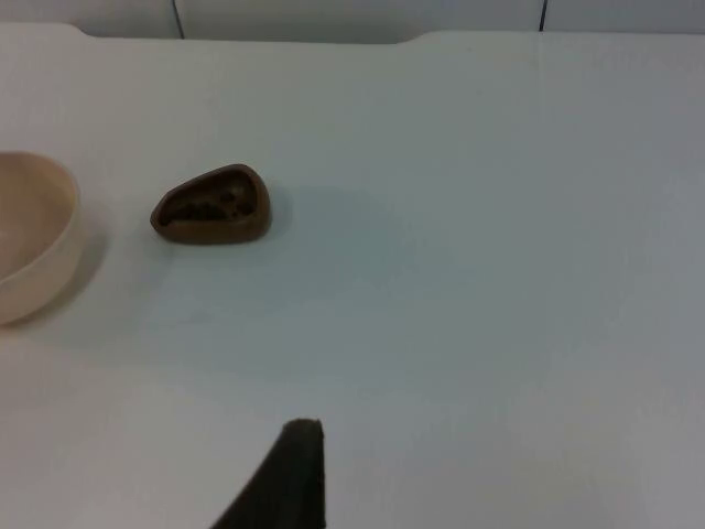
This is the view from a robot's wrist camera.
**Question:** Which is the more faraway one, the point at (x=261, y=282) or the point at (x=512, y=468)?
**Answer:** The point at (x=261, y=282)

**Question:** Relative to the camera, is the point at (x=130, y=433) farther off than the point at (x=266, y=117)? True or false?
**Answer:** False

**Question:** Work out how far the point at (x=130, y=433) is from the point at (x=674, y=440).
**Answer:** ~337 mm

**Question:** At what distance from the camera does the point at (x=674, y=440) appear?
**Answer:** ~409 mm

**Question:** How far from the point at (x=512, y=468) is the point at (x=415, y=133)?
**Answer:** ~328 mm

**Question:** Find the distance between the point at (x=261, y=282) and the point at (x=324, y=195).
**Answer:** ~105 mm

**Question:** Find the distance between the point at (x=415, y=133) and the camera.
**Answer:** ~614 mm

